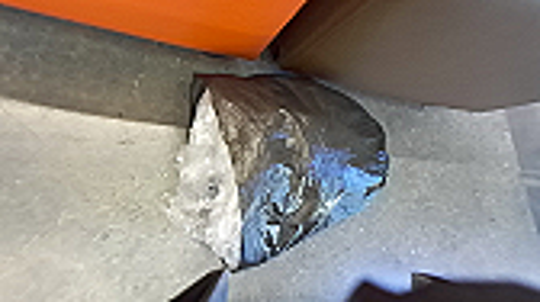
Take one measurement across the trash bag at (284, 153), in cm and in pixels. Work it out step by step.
True span ≈ 28.2 cm
Edges: (266, 258), (299, 77)
Span in pixels = √((299 − 266)² + (258 − 77)²) = 184 px
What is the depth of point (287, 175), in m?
0.40
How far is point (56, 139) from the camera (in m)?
0.47
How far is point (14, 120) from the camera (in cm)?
45.5
